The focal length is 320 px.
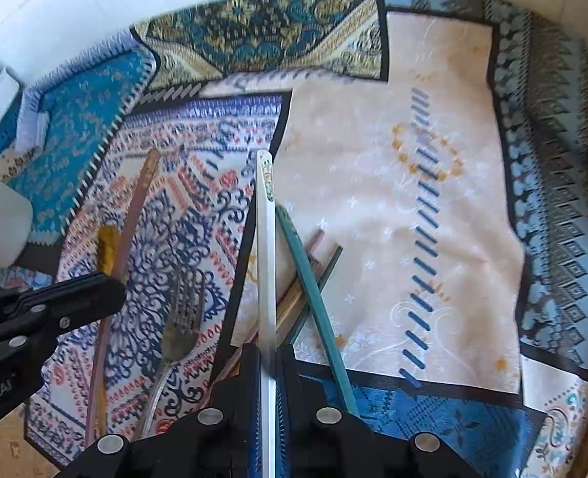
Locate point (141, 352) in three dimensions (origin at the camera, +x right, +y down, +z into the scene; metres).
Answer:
(-0.096, 0.071, 0.175)

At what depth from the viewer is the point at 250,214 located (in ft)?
0.640

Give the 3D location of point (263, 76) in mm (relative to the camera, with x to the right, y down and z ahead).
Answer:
(-23, -139, 244)

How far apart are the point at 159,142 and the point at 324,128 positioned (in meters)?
0.138

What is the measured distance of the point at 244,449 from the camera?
0.063 m

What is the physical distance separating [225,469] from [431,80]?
28.1 centimetres

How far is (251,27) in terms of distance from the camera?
24.6 cm

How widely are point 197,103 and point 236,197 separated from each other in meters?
0.116

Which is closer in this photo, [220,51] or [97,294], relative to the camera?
[97,294]

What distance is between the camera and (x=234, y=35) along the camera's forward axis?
0.259 metres

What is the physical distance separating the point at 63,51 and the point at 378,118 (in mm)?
411

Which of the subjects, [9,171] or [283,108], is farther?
[9,171]

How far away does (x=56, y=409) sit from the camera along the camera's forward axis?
16.6 cm

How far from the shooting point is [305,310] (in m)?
0.167

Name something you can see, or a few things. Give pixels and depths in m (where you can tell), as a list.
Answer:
- patchwork cloth (449, 183): 0.180 m
- teal chopstick (311, 291): 0.168 m
- fork (178, 327): 0.177 m
- white chopstick (266, 255)

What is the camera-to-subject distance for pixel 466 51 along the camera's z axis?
7.83 inches

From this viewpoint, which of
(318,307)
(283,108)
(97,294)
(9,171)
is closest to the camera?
(97,294)

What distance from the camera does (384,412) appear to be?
14.0cm
